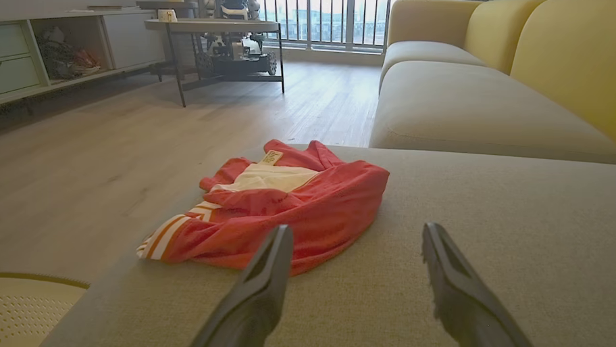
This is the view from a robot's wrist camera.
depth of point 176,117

2042 millimeters or so.

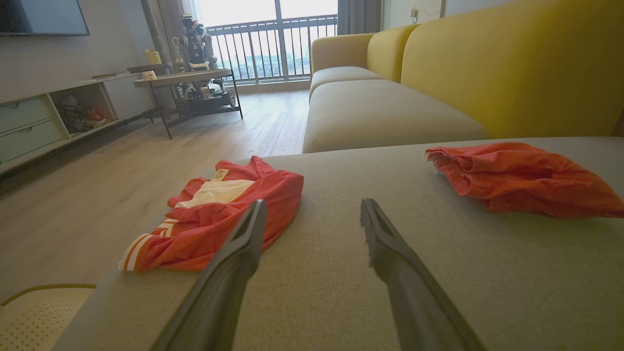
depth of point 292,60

3804 millimeters or so.

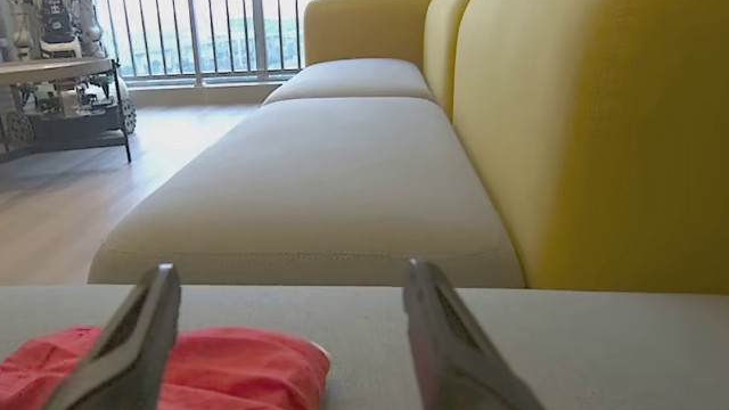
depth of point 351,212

744 millimeters or so.

